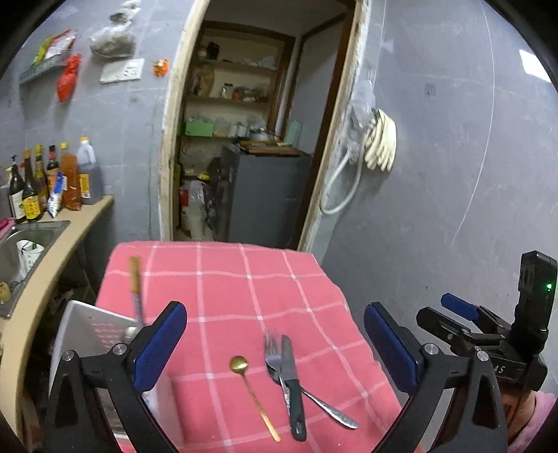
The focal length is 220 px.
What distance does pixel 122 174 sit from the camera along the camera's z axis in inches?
25.30

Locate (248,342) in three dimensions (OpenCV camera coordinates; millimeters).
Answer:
(-43, 160, 321)

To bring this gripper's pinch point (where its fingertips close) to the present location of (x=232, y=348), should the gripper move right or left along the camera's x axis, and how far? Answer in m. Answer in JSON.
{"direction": "left", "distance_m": 0.067}

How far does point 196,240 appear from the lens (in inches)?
71.73

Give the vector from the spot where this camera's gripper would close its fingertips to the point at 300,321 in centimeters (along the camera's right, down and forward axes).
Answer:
(4.7, 11.1, 25.1)

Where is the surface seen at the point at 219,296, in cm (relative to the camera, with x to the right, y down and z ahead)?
(-10.3, 9.8, 37.9)

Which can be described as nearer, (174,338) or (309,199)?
(174,338)

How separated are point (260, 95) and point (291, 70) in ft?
1.298

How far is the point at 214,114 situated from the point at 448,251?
2.082 m

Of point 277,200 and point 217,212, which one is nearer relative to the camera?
point 277,200

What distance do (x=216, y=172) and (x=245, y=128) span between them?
0.551 m

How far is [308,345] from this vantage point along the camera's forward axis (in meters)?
0.334

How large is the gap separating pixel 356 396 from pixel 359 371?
0.050 metres

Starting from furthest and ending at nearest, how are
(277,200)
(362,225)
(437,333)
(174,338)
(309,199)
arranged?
(277,200)
(309,199)
(362,225)
(437,333)
(174,338)

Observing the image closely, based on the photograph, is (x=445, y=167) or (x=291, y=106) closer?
(x=445, y=167)

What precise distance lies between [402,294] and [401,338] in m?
0.766

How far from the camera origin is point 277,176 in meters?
1.269

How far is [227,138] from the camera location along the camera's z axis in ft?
6.103

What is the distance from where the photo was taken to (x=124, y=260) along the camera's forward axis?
0.369 meters

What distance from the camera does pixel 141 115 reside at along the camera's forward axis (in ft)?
1.841

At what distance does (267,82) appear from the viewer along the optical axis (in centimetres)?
170.7

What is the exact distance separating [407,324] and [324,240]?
0.629 m

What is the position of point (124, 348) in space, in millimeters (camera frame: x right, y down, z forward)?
(-61, 42, 63)

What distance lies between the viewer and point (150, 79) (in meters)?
0.493

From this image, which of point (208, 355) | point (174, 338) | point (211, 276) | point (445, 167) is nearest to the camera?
point (174, 338)

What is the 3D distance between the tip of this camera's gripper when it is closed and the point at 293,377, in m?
0.221

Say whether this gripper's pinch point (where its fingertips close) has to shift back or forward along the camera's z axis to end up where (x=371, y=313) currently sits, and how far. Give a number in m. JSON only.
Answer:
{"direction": "back", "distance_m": 0.031}
